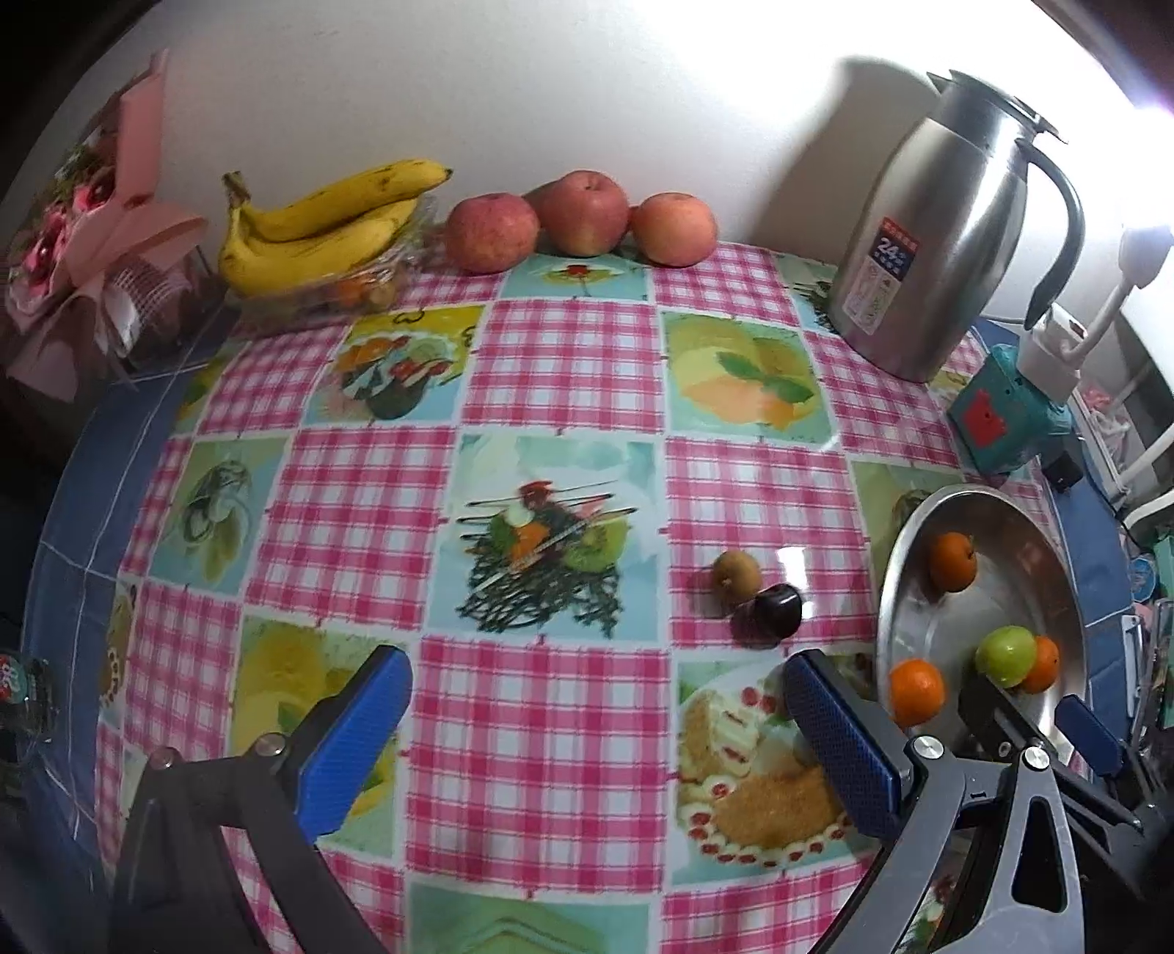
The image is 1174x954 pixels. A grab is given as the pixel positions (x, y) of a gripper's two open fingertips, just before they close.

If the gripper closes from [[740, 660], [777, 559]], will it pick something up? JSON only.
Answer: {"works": true}

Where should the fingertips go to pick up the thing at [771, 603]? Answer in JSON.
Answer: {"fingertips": [[730, 638], [770, 564]]}

